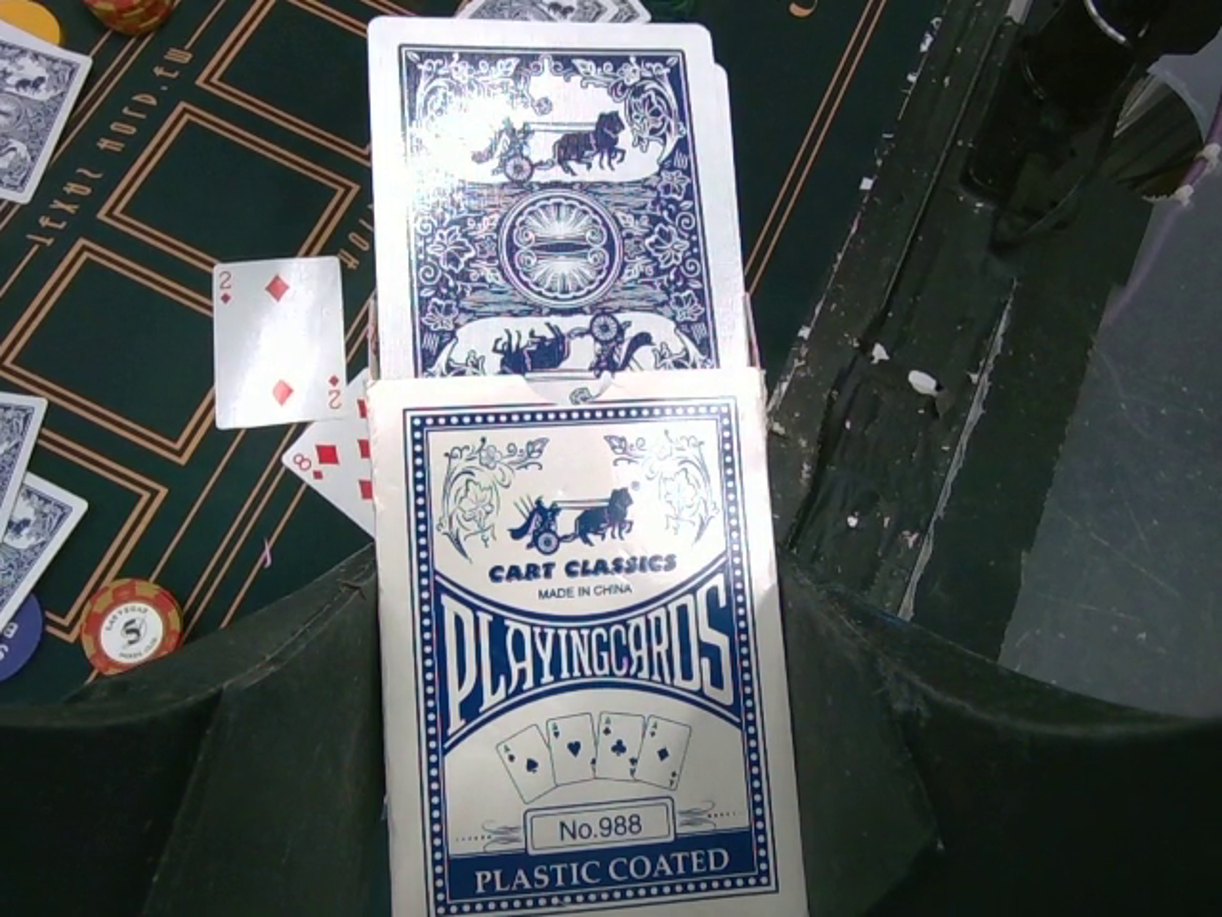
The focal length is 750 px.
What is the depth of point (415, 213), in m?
0.129
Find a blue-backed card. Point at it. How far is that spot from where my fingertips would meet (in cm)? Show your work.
Where the fingertips would meet: at (587, 556), depth ≈ 14.9 cm
Blue-backed card: at (558, 214), depth ≈ 13.2 cm
Forward = object depth - fingertip depth = 13.2 - 14.9 = -1.7 cm
Right of the fingertips ≈ -0.5 cm
Down from the fingertips ≈ -6.2 cm
Distance = √(forward² + right² + down²) = √((-1.7)² + (-0.5)² + (-6.2)²) = 6.4 cm
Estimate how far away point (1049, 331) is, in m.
0.428
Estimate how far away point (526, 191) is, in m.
0.132
